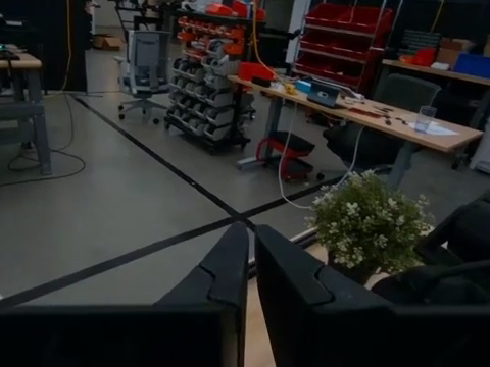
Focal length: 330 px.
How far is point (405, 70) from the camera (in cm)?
442.6
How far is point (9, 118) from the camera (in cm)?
253.0
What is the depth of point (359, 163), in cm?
264.8
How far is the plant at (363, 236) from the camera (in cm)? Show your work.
Actual span: about 14.5 cm
Edges: (352, 267), (384, 183)
Span in pixels = sqrt((384 - 352)^2 + (267 - 183)^2) = 90 px
Depth = focal length * actual span / span in pixels = 330 * 14.5 / 90 = 53.2 cm
